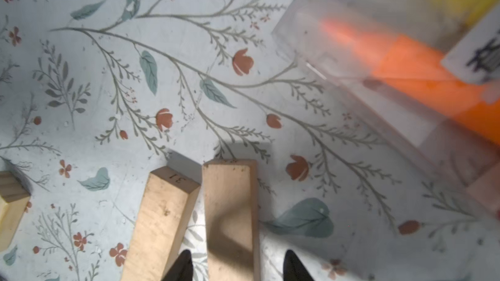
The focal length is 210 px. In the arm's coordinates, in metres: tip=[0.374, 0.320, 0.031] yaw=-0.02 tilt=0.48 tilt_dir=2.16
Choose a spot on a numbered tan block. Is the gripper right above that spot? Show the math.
Numbered tan block: at (171, 191)
Where the gripper would land: (239, 254)
Error right in the image ≈ -0.035 m
Error up in the image ≈ 0.026 m
Image right, in the arm's axes = (cos(yaw), sin(yaw)) = (cos(-0.02), sin(-0.02)) = (1.000, -0.020)
Image up, in the arm's axes = (-sin(yaw), cos(yaw)) = (0.020, 1.000)
Move = error right × image right + error up × image up = -0.035 × (1.000, -0.020) + 0.026 × (0.020, 1.000) = (-0.034, 0.027) m
Target = tip + move = (0.374, 0.320) + (-0.034, 0.027) = (0.340, 0.347) m
Length of the move = √((-0.034)² + 0.027²) = 0.043 m
Lined up (within 0.02 m)? 0.043 ≥ 0.02, so no
